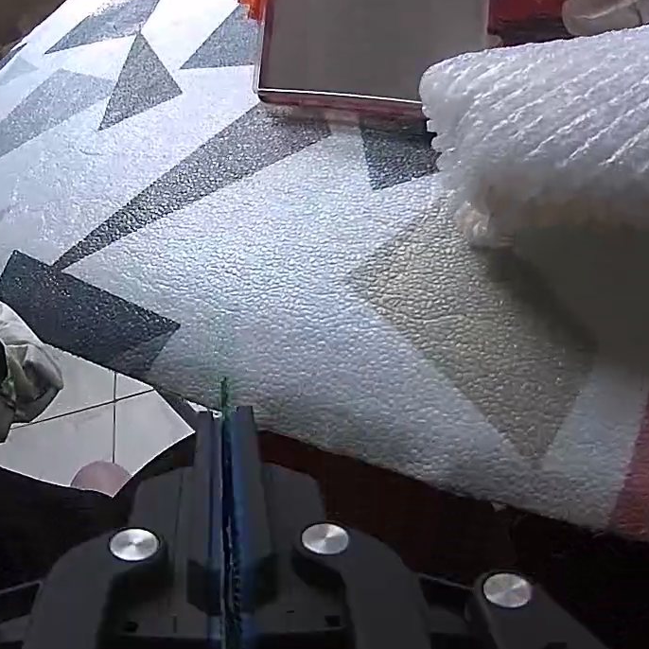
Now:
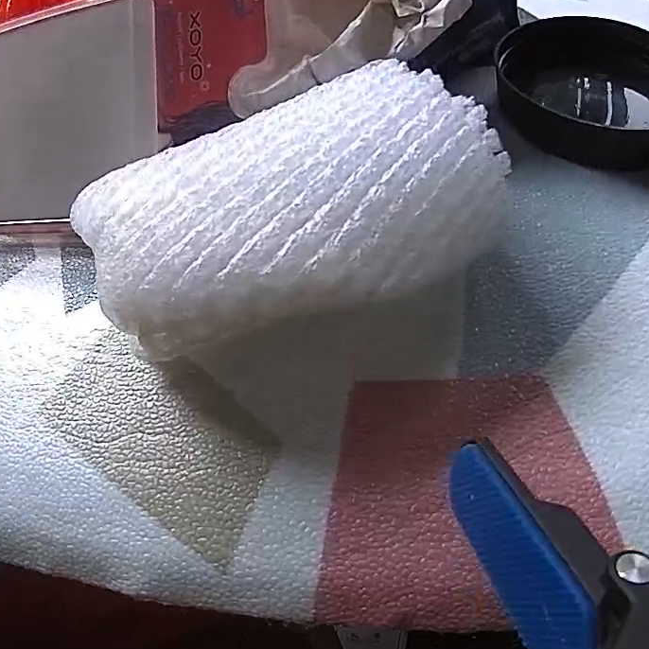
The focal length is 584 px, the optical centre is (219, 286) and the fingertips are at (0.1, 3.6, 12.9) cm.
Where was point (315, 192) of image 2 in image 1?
out of view
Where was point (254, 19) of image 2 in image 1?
out of view
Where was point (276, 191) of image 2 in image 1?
[648, 101]
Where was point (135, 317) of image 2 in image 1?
[500, 192]
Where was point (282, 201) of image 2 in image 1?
out of view
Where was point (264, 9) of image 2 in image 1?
out of view
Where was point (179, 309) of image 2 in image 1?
[551, 191]
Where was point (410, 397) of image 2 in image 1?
out of view
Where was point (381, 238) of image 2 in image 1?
out of view
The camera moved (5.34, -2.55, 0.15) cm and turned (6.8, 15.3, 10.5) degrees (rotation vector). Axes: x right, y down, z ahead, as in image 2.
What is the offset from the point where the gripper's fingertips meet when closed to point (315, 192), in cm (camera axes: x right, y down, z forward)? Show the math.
Same point in image 1: out of view, so can't triangulate
Depth ≈ 14.2 cm
Right of the camera = (x - centre x) * depth / focal length = (315 - 219) * 14.2 / 584 = 2.3 cm
Down from the camera = (y - centre y) * depth / focal length = (192 - 286) * 14.2 / 584 = -2.3 cm
From the fingertips = (right, down, depth) - fingertips = (2.3, -2.3, 14.2) - (0.1, 3.6, 12.9) = (2.2, -5.9, 1.3) cm
Is that point where the fingertips would close? no
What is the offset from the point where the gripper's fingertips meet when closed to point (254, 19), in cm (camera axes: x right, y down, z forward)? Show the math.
Same point in image 1: out of view, so can't triangulate
Depth ≈ 19.4 cm
Right of the camera ≈ 1.2 cm
Down from the camera ≈ -9.6 cm
From the fingertips = (right, down, depth) - fingertips = (1.2, -9.6, 19.4) - (0.1, 3.6, 12.9) = (1.1, -13.2, 6.5) cm
Is that point where the fingertips would close? no
